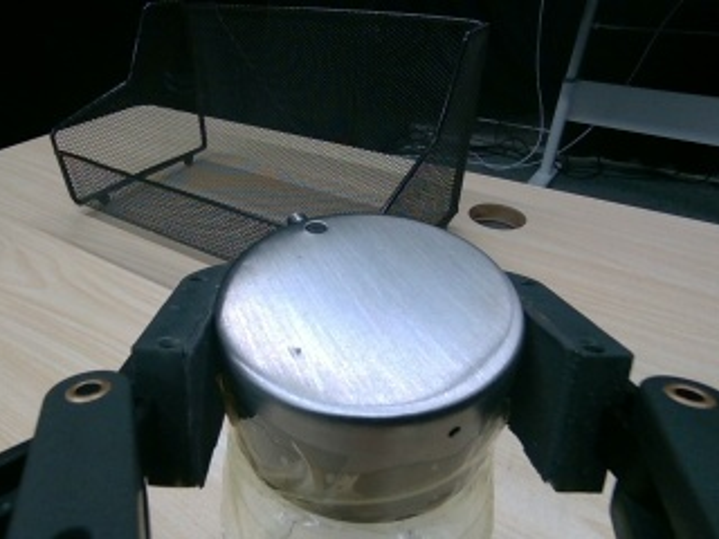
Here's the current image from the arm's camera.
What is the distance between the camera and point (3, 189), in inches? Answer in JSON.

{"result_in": 18.0}

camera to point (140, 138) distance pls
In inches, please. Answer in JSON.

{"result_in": 17.8}

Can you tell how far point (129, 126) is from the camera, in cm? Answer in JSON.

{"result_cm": 43.7}

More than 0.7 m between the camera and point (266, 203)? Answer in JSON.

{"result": false}

